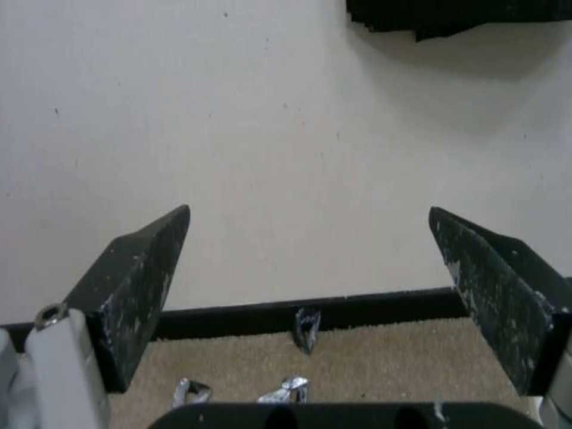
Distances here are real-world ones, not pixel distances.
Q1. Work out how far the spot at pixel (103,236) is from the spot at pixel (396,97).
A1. Approx. 50.0 cm.

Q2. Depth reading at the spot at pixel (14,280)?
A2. Approx. 53.4 cm.

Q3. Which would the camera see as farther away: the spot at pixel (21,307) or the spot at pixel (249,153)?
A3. The spot at pixel (21,307).

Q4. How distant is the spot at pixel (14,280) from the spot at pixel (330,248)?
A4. Approx. 58.2 cm.

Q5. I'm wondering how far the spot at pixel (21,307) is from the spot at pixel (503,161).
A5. Approx. 87.8 cm.

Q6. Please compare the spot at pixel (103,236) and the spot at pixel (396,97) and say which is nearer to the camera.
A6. The spot at pixel (396,97).

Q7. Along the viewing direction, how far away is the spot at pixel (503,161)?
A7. Approx. 44.8 cm.

